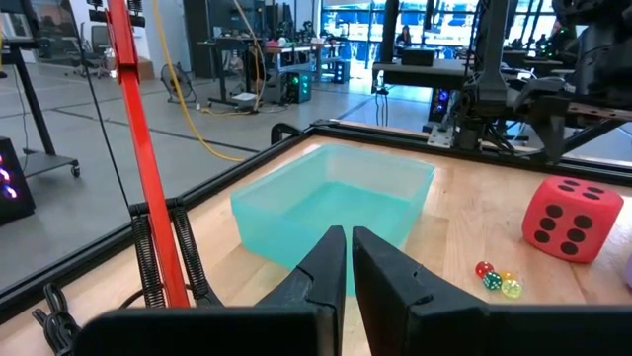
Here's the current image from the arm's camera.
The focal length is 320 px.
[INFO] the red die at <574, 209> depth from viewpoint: 14 inches
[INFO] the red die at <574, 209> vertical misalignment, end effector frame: 4 inches down
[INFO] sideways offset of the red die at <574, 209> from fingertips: 11 inches to the right
